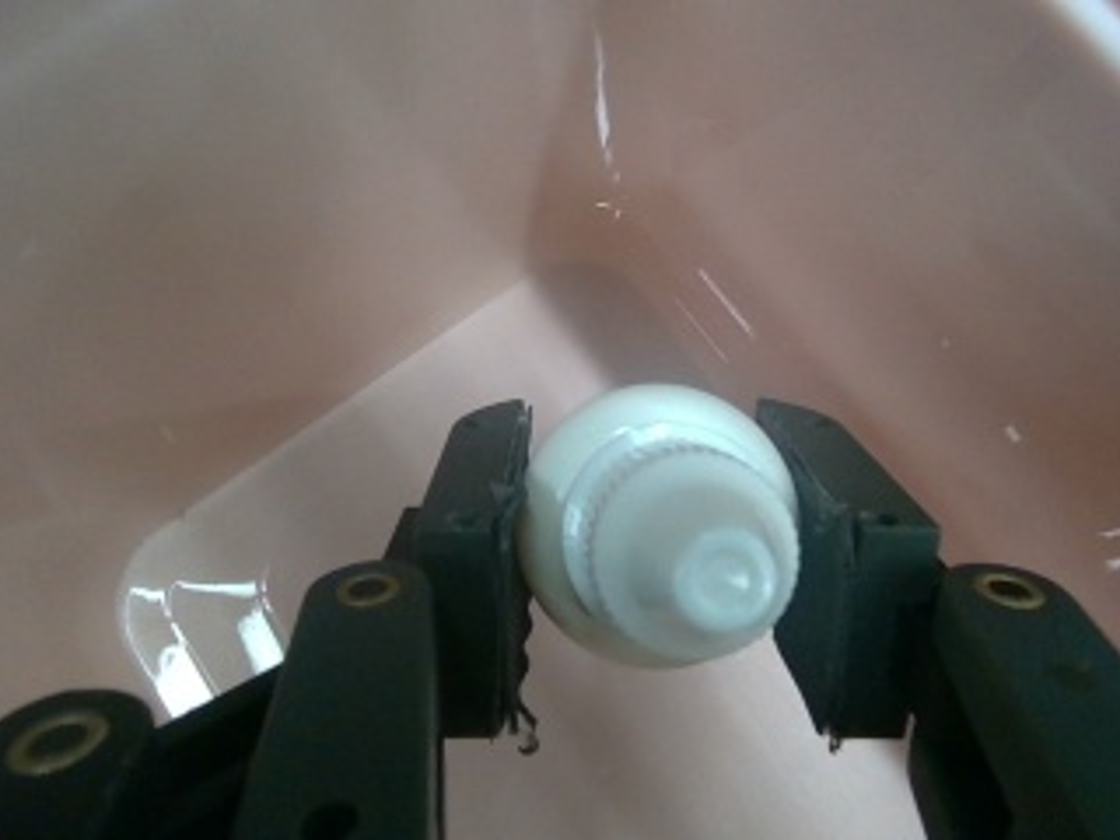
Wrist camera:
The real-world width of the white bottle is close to 1.1 inches.
